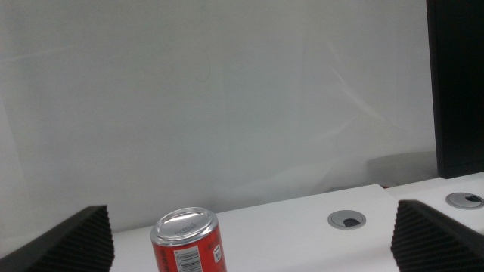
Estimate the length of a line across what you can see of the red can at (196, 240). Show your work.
Physical span ≈ 5.4 cm
Endpoints: (153, 248), (220, 237)
Span in the image = √((220 - 153)² + (248 - 237)²) = 68 px
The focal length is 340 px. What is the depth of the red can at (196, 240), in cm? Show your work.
Distance = focal length · physical span / span in the image = 340 · 5.4 / 68 = 27.0 cm
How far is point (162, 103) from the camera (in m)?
0.571
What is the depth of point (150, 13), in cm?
53.4
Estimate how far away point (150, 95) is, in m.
0.564
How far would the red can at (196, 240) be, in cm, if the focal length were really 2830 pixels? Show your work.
Distance = focal length · physical span / span in the image = 2830 · 5.4 / 68 = 224.7 cm
